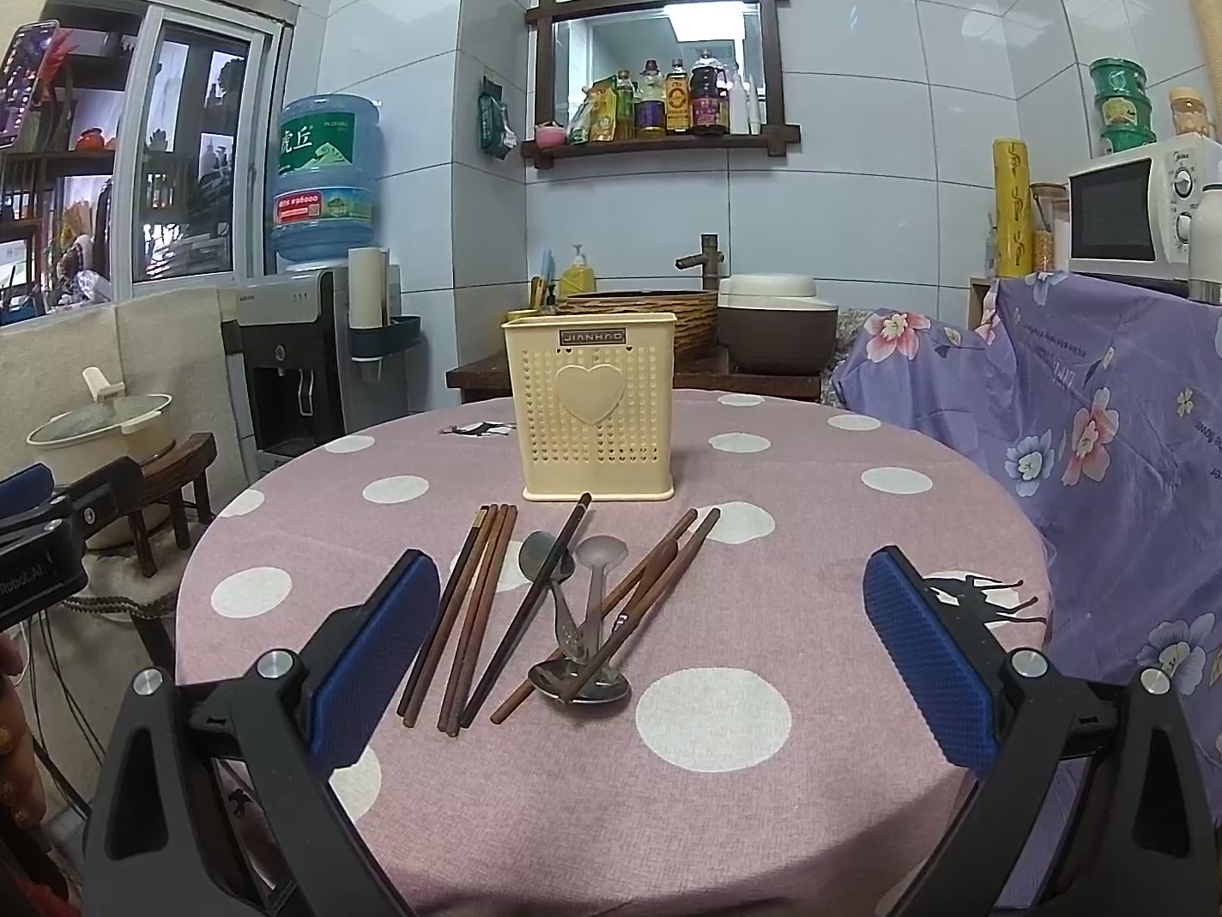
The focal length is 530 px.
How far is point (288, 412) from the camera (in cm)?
102.7
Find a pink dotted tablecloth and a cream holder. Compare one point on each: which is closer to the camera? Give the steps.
Pink dotted tablecloth: pixel (821, 578), depth ≈ 32.4 cm
Cream holder: pixel (594, 406), depth ≈ 43.6 cm
Comparison: 32.4 < 43.6
Closer: pink dotted tablecloth
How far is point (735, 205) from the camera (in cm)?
137.0
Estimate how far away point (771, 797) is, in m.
0.163
